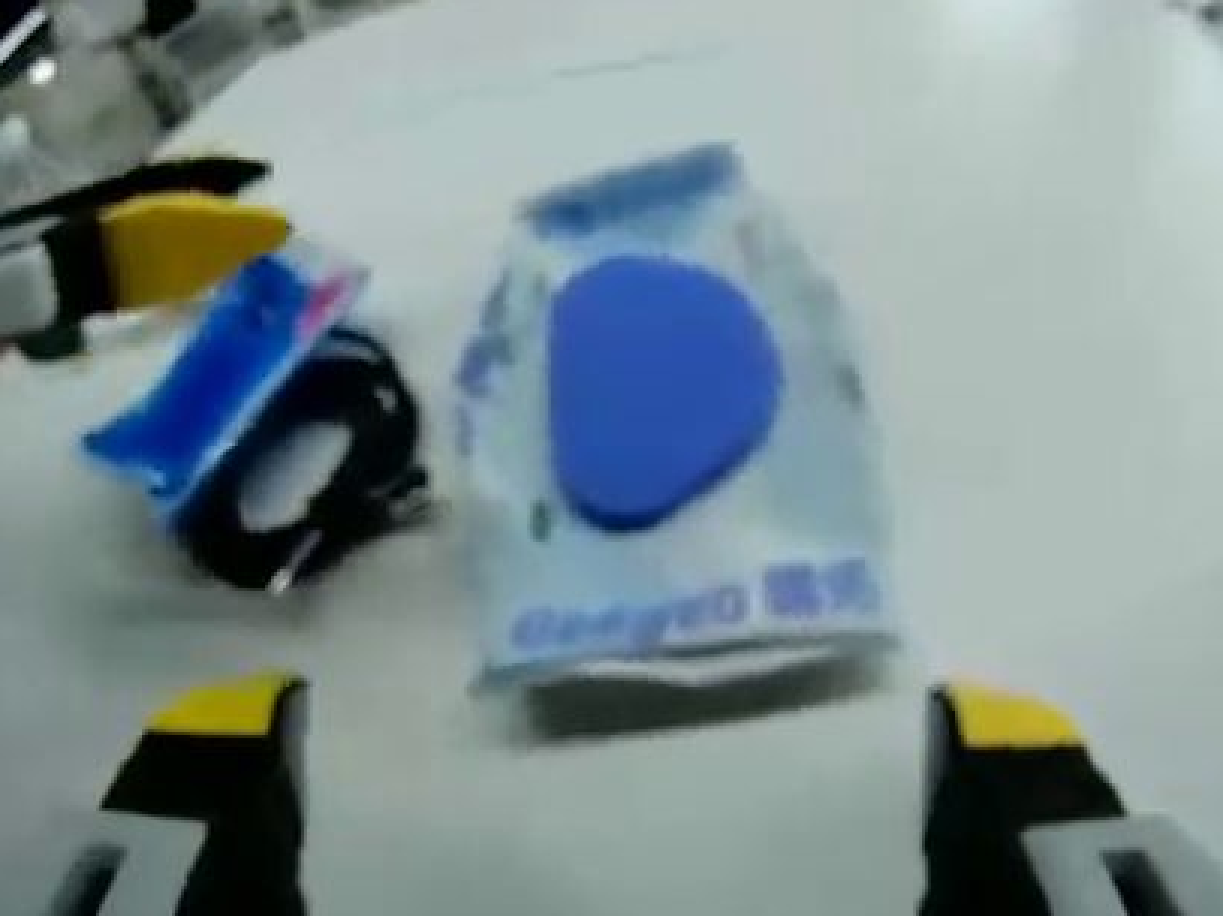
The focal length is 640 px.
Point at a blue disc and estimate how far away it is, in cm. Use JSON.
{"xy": [667, 366], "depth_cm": 20.1}
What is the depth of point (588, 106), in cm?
37.8
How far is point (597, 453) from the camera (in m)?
0.189
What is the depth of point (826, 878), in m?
0.111
